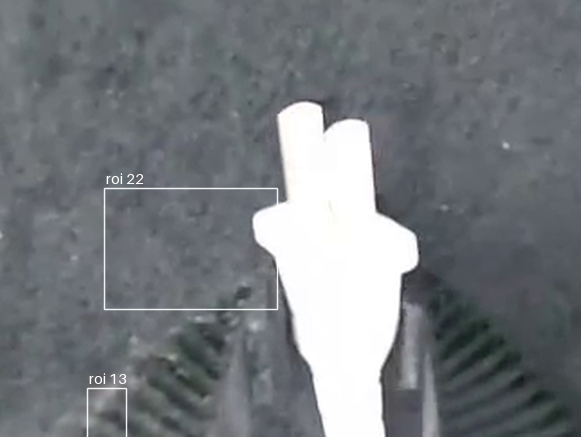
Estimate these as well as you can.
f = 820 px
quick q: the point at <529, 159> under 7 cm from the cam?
no
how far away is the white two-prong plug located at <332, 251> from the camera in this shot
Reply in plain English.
From the look of it, the white two-prong plug located at <332, 251> is 11.2 cm from the camera.
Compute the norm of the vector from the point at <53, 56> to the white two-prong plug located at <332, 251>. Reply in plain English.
The point at <53, 56> and the white two-prong plug located at <332, 251> sit about 4.5 cm from each other.
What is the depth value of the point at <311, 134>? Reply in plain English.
In this image, the depth of the point at <311, 134> is roughly 11.1 cm.
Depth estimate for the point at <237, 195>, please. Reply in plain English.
The camera is separated from the point at <237, 195> by 11.6 cm.
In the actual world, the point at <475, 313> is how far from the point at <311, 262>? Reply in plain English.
From the point at <475, 313> to the point at <311, 262> it is 2.3 cm.
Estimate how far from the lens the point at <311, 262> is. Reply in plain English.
The point at <311, 262> lies at roughly 11.2 cm from the camera.
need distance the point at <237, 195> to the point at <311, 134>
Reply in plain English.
The distance separating the point at <237, 195> and the point at <311, 134> is roughly 1.4 cm.
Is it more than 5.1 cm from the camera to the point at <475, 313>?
yes
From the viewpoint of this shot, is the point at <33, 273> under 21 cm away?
yes
